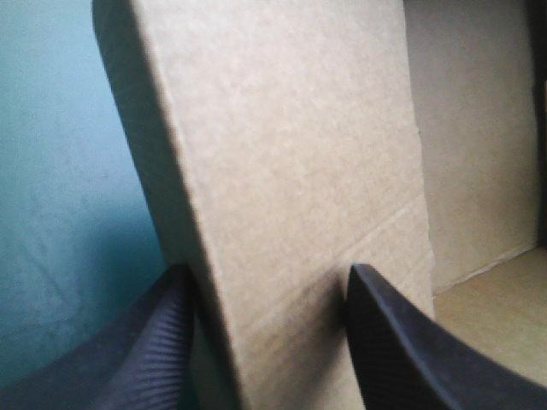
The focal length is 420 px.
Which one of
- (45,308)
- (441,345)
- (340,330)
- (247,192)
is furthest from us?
(45,308)

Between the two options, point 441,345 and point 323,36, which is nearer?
point 441,345

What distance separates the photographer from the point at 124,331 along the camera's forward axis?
0.267ft

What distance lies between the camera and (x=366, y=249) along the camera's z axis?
0.140 metres

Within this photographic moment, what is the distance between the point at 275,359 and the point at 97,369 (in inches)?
2.12

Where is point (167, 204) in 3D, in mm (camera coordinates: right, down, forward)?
(-28, 6, 115)

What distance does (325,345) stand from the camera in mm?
125

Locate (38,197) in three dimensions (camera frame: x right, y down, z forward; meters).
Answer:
(-0.143, 0.008, 0.262)

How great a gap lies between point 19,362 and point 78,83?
18.2 cm

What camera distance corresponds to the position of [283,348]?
0.113 metres

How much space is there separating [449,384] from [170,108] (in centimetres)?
7.2

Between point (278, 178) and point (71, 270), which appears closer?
point (278, 178)

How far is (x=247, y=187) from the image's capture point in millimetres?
104

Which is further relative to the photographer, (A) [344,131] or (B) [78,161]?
(B) [78,161]

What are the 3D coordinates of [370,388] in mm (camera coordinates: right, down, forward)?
(23, 47, 98)

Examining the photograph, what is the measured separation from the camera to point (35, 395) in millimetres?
60

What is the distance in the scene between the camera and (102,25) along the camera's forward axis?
11.8 centimetres

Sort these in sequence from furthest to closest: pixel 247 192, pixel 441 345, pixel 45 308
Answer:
1. pixel 45 308
2. pixel 247 192
3. pixel 441 345

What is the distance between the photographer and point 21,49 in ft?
0.958

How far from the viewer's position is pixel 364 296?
0.101m

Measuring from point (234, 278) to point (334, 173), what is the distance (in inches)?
1.81

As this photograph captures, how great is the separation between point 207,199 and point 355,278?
4.4 centimetres

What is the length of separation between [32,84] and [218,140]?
245mm
